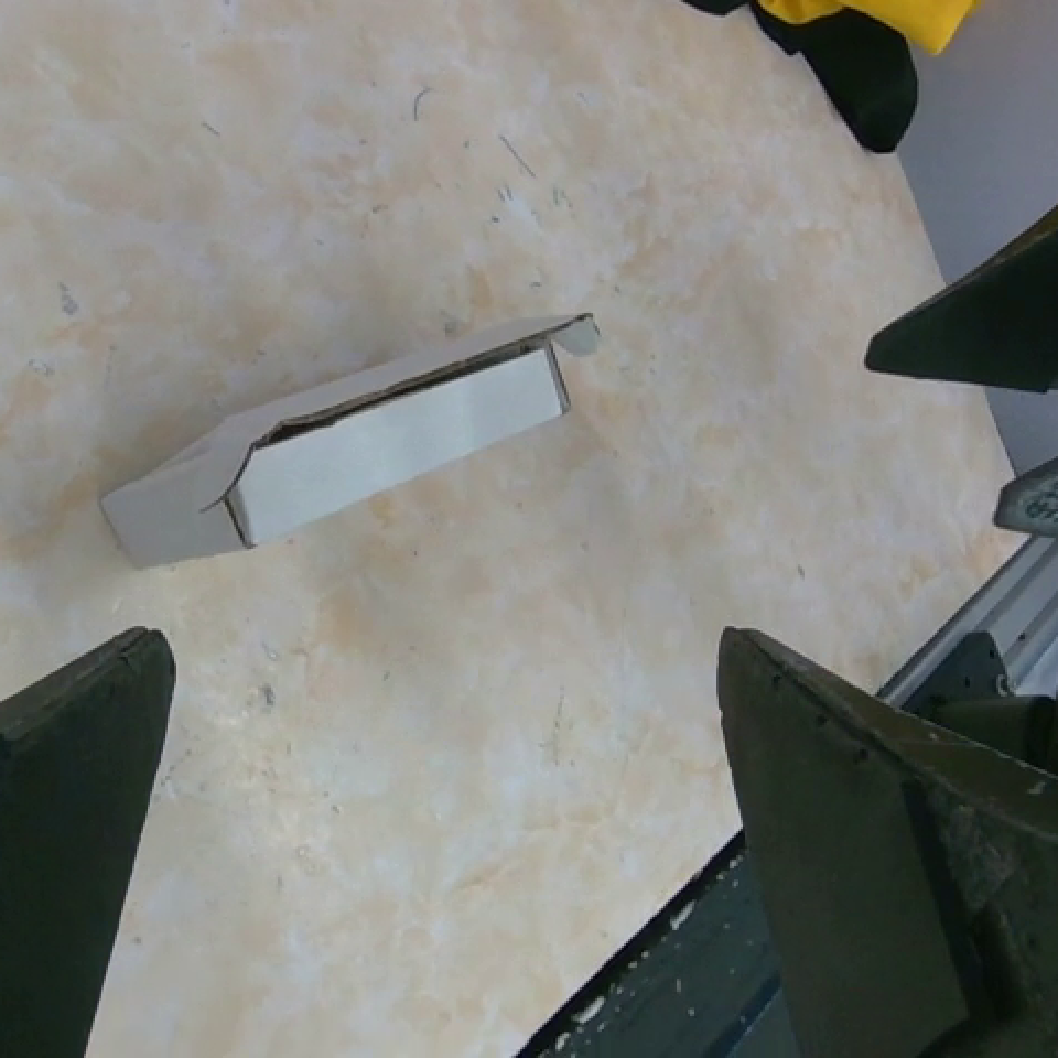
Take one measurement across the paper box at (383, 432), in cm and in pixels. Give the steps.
True span: about 15.0 cm
Endpoints: (113, 524), (560, 373)
Span in pixels = sqrt((560 - 113)^2 + (524 - 373)^2) = 472 px
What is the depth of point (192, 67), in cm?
34.8
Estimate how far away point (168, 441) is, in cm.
31.7
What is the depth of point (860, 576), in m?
0.545
